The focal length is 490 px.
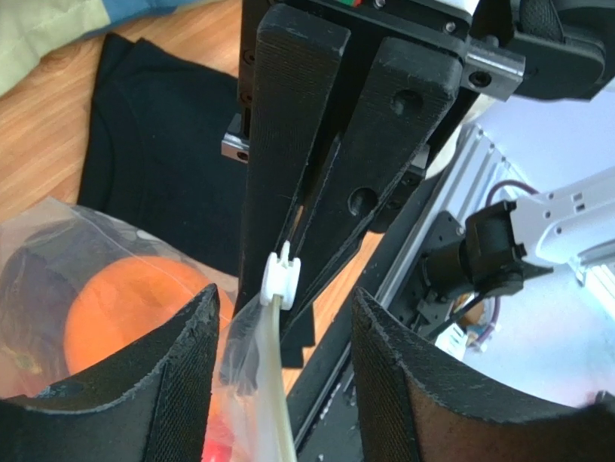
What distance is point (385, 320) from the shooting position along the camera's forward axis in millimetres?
118

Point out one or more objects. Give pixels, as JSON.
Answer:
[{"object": "orange fruit", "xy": [126, 311]}]

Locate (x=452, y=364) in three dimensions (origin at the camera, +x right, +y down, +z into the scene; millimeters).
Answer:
(27, 25, 93)

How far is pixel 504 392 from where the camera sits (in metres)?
0.078

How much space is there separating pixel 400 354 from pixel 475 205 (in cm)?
67.1

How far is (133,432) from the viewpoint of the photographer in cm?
6.4

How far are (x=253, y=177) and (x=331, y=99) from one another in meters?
0.032

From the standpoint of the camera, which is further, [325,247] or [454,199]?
[454,199]

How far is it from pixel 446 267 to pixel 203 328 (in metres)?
0.484

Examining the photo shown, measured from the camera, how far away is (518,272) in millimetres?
492

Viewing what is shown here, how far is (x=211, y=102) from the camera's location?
1.614ft

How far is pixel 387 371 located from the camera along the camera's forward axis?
92 mm

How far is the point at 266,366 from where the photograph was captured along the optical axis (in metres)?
0.153

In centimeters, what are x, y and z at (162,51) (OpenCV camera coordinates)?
(-14.2, -17.5, 47.4)

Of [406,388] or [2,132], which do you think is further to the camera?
[2,132]

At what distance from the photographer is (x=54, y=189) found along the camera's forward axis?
393 mm

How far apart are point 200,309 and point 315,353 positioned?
14.91 inches

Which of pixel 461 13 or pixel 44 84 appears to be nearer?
pixel 461 13
